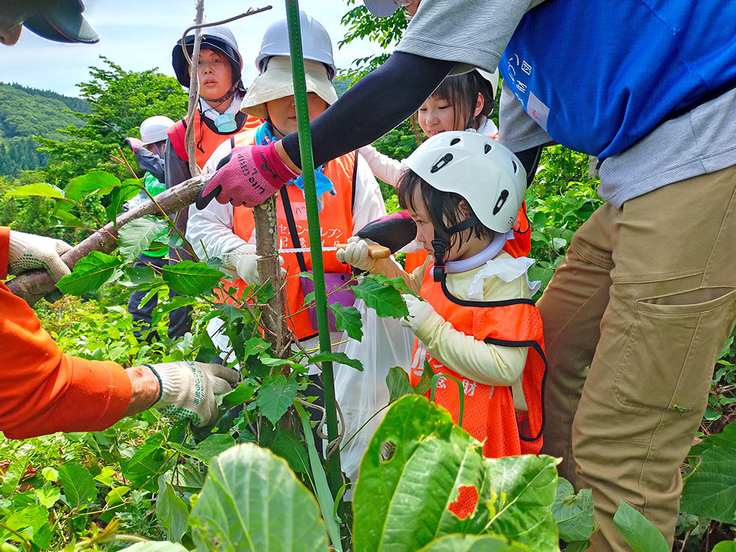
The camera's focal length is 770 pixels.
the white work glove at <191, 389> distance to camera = 1.48 metres.
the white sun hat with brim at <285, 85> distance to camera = 2.09 metres.
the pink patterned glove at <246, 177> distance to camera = 1.49 metres.
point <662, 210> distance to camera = 1.42 metres.
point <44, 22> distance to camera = 1.30 metres.
